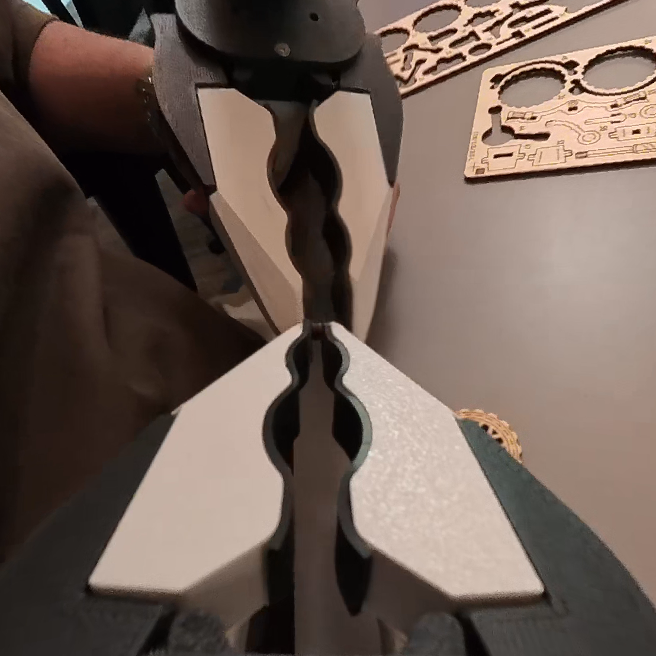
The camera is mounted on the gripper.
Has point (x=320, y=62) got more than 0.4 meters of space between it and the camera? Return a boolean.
False

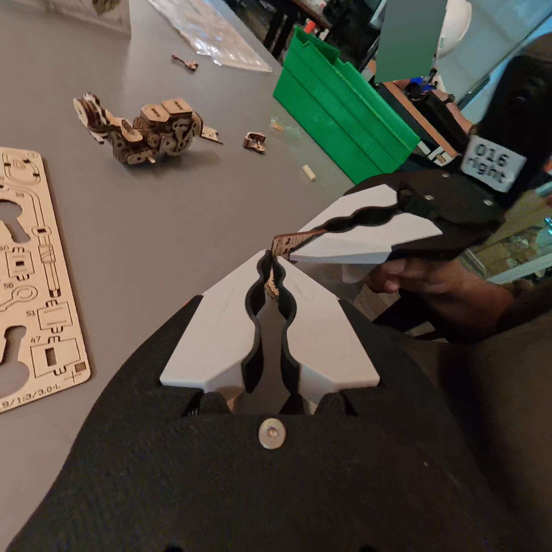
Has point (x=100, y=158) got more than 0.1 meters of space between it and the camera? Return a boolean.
True

